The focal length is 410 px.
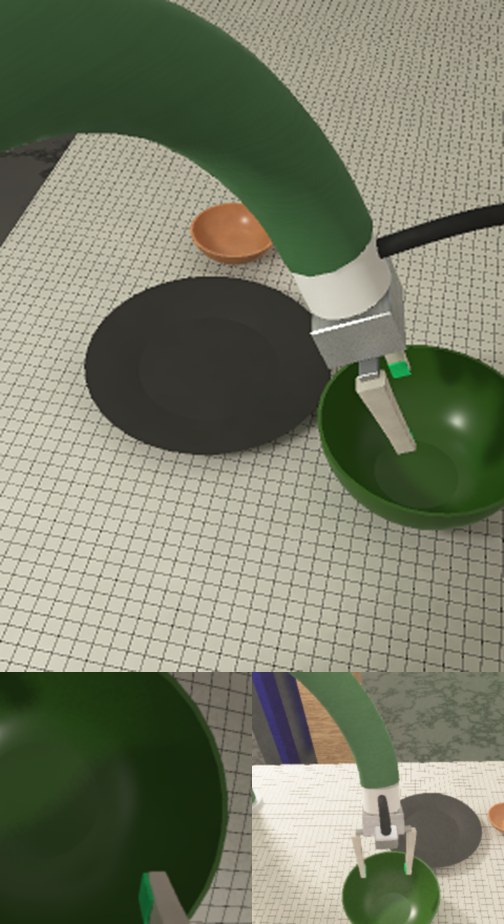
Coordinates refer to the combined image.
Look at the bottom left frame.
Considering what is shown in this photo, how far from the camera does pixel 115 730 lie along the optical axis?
22.9cm

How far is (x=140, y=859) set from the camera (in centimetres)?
23.4

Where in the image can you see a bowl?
(40, 801)

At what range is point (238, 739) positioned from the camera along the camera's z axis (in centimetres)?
26.3

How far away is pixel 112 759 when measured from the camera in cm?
23.9

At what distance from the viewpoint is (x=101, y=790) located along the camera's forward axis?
24.4 centimetres
